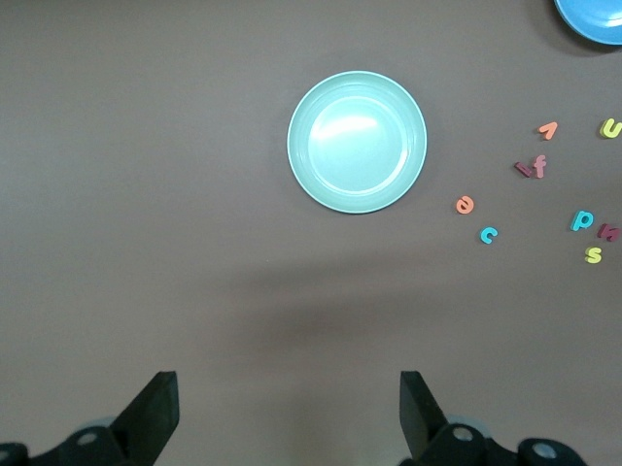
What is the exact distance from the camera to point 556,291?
582 mm

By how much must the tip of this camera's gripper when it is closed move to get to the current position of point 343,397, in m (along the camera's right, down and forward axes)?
(0.059, 0.203, 0.455)

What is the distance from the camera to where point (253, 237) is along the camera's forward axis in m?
0.583

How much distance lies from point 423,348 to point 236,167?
0.408 m

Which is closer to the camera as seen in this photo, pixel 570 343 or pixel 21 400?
pixel 570 343

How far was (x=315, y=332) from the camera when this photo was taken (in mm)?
604

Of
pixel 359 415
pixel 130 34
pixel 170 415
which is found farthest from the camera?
pixel 359 415

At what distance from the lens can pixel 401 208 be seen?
571 mm

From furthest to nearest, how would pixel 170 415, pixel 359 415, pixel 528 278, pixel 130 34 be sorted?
pixel 359 415
pixel 528 278
pixel 130 34
pixel 170 415

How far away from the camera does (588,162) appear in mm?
551

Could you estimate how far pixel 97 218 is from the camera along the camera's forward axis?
1.920 ft

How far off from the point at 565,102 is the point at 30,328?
0.904 meters

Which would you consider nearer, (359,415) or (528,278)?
(528,278)

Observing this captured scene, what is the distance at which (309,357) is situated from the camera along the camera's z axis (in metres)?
0.610

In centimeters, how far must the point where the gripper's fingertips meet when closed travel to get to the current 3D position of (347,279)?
42.9

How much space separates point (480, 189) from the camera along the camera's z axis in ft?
1.848

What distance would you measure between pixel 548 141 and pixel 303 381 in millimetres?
528

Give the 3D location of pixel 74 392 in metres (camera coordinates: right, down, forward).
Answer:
(-0.407, 0.264, 0.633)

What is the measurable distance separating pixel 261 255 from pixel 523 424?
513 mm

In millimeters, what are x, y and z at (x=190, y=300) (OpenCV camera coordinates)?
(-197, 101, 602)

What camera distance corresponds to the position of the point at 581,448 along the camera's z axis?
0.622 meters

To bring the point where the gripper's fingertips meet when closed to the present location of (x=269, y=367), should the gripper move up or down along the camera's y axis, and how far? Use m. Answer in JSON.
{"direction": "down", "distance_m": 0.151}

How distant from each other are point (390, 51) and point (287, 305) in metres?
0.408

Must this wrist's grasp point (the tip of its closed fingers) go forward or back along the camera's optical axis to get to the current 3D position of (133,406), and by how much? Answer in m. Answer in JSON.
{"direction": "back", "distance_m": 0.044}

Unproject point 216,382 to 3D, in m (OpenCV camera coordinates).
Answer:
(-0.162, 0.240, 0.622)

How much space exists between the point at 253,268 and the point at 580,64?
0.561 metres
